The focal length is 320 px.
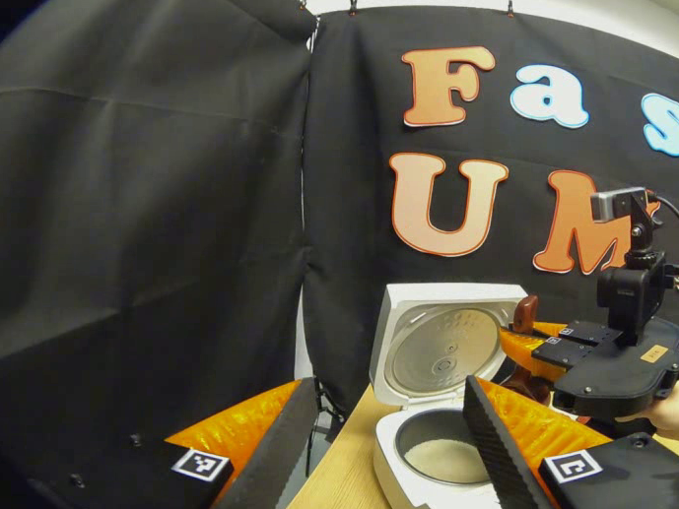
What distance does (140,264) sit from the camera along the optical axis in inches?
19.50

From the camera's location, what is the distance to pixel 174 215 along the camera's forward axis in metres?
0.559

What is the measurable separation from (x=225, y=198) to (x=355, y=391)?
0.876 metres

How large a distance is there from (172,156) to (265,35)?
492 millimetres

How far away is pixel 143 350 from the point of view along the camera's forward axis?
501mm

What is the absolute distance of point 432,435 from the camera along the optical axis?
49.6 cm

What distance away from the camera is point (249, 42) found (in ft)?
2.029

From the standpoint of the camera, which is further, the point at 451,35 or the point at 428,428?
the point at 451,35

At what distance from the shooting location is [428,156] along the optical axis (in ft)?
2.674

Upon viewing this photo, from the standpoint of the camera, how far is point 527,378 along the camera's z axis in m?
0.254

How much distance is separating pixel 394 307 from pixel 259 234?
52.6cm

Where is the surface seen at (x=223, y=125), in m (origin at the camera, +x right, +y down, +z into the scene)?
(-0.276, -0.327, 0.631)

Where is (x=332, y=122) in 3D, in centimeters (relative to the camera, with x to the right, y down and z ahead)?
(-3.5, -45.9, 89.6)

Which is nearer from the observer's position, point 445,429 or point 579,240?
point 445,429

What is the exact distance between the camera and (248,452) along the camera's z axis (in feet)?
0.285

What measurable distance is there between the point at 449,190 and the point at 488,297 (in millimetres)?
504

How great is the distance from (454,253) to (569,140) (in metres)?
0.503

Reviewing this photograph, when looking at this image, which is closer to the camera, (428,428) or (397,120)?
(428,428)

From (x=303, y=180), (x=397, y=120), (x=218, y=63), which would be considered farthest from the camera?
(x=303, y=180)

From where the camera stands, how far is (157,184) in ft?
1.664

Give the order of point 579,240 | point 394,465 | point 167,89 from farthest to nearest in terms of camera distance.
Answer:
point 579,240
point 167,89
point 394,465

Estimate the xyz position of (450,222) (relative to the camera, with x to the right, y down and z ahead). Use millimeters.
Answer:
(304, -103, 823)

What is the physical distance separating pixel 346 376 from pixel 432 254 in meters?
0.595
